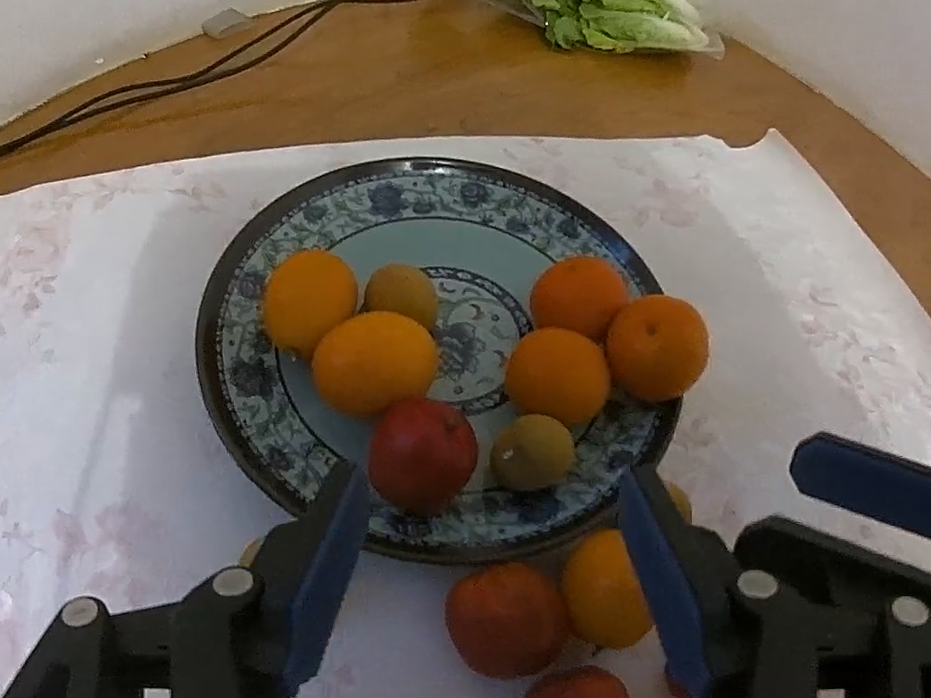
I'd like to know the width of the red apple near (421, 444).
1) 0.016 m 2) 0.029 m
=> 2
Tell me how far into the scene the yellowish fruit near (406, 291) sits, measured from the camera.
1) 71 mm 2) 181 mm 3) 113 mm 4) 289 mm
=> 2
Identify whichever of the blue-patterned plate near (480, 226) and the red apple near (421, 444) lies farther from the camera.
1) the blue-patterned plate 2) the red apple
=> 1
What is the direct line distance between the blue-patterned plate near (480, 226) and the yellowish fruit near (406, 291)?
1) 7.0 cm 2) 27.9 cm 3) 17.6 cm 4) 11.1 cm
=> 1
